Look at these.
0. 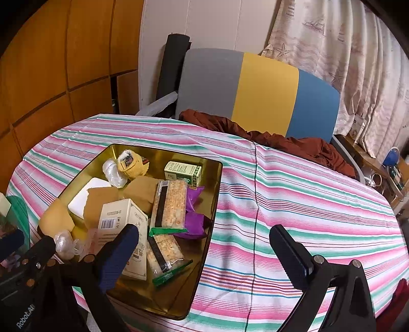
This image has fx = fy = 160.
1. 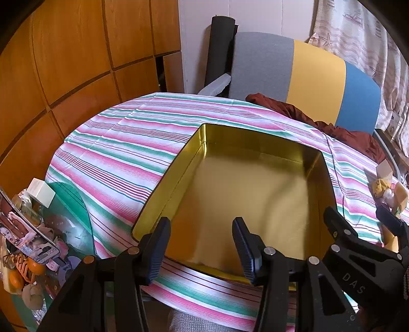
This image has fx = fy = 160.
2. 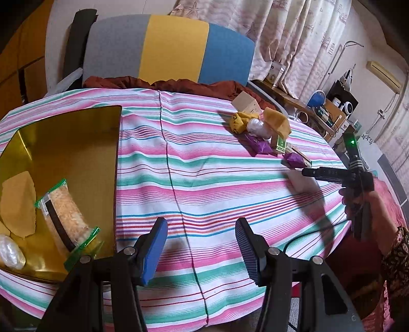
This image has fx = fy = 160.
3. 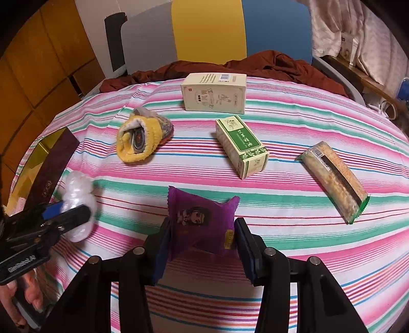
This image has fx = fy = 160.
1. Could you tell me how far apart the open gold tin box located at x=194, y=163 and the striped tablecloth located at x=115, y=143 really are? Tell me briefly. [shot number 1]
Straight line: 245 mm.
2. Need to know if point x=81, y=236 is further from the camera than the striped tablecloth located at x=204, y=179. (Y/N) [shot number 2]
N
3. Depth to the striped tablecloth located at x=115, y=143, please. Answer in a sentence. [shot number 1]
Its depth is about 385 mm.
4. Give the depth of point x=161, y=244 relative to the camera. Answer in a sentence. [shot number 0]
I'd say 197 mm.
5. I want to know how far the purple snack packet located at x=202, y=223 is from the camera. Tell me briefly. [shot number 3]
Maybe 105 mm.
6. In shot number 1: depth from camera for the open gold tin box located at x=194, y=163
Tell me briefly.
Around 320 mm.
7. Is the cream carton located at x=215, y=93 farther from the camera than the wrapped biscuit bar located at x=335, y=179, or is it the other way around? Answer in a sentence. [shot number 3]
The cream carton is more distant.
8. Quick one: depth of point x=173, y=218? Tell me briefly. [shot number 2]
Somewhere near 186 mm.
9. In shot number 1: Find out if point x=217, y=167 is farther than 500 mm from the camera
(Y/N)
N
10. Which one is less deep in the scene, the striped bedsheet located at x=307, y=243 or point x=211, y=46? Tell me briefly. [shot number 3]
Looks like the striped bedsheet located at x=307, y=243.
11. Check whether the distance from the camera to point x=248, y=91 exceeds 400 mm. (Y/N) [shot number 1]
Y
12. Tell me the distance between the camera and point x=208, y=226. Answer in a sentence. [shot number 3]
It's about 104 mm away.
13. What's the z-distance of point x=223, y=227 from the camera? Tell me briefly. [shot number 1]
Roughly 231 mm from the viewpoint.
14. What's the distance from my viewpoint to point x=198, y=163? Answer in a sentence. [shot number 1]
Point x=198, y=163 sits about 321 mm away.
